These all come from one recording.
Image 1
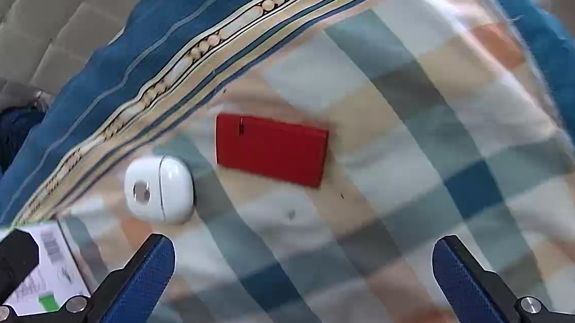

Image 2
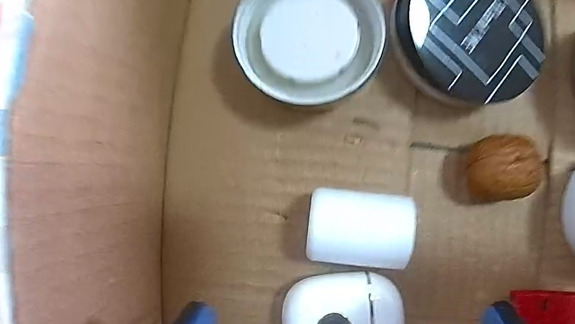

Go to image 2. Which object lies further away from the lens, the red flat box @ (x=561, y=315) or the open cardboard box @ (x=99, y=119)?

red flat box

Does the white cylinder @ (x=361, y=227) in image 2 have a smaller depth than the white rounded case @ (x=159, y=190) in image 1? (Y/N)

Y

